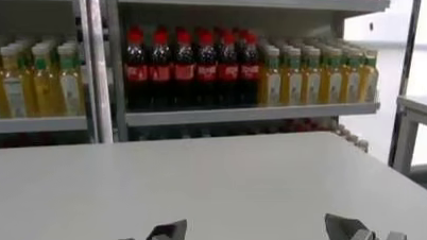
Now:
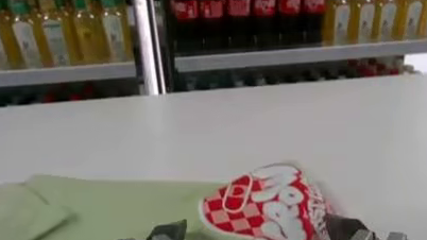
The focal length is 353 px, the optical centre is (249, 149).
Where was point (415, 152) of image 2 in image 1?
[284, 189]
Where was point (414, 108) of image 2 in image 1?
[299, 158]
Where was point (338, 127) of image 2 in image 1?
[232, 171]
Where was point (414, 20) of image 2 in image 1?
[336, 88]
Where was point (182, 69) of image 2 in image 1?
[131, 124]
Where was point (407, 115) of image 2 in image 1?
[291, 163]
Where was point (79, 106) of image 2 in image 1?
[24, 152]
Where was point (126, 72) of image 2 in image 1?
[79, 125]
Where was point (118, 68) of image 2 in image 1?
[71, 121]
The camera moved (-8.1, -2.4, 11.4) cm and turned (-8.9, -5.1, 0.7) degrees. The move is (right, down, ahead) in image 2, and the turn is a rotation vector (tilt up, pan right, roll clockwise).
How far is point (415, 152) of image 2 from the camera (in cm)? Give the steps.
Same point in image 1: (284, 189)
Lens distortion: small
Without the rotation = (284, 189) rotated by (8.9, 5.1, -0.7) degrees = (316, 133)
Parallax in x = 316 - 415 = -99 px
Pixels from centre = 316 - 249 = 67 px
Depth = (focal length * move right - pixels from centre * move ahead) / parallax = (353 * (-8.1) - 67 * 11.4) / (-99) = (-2859.3 - 763.8) / (-99) = -3623.1 / (-99) = 36.6 cm
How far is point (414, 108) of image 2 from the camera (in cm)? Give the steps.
Same point in image 1: (299, 158)
Lens distortion: small
Without the rotation = (299, 158) rotated by (8.9, 5.1, -0.7) degrees = (332, 102)
Parallax in x = 332 - 414 = -82 px
Pixels from centre = 332 - 249 = 83 px
Depth = (focal length * move right - pixels from centre * move ahead) / parallax = (353 * (-8.1) - 83 * 11.4) / (-82) = (-2859.3 - 946.2) / (-82) = -3805.5 / (-82) = 46.4 cm
